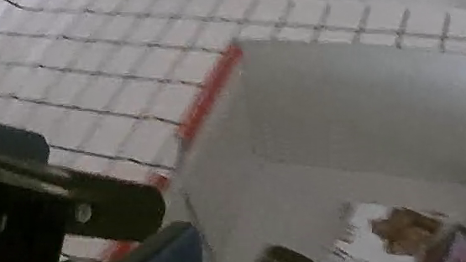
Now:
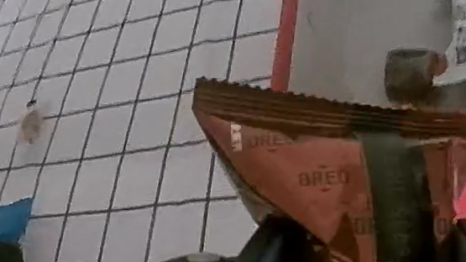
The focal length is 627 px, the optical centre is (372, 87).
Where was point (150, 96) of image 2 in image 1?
hidden
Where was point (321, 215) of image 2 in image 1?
out of view
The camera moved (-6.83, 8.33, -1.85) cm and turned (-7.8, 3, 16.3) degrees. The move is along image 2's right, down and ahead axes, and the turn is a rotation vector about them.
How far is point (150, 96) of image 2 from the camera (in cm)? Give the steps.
Match in image 1: hidden, so can't triangulate
Depth by eye ≈ 44.6 cm
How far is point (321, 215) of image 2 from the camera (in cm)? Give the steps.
Match in image 1: out of view, so can't triangulate
Depth by eye ≈ 11.3 cm
